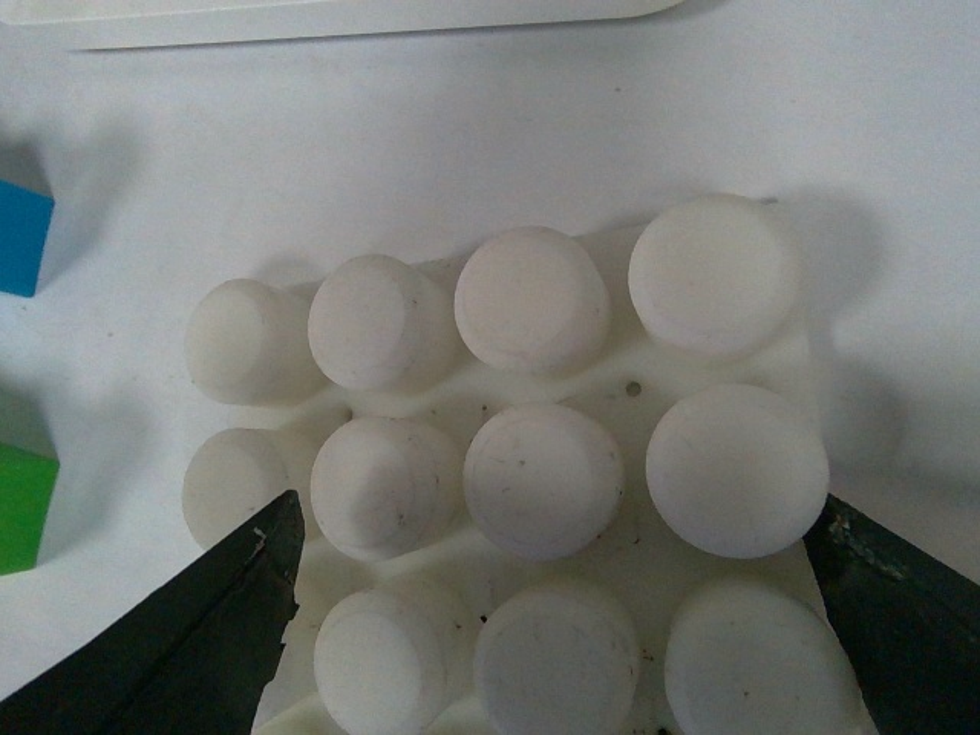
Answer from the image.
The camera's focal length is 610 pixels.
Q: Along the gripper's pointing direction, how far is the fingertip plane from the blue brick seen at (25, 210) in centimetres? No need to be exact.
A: 10
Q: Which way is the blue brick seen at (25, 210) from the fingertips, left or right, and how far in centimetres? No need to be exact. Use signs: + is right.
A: -15
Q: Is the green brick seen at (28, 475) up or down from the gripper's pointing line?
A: down
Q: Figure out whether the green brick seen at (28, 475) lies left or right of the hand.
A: left
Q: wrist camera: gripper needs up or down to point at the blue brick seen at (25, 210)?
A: up
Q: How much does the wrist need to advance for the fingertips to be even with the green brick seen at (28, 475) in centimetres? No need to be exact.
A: 6
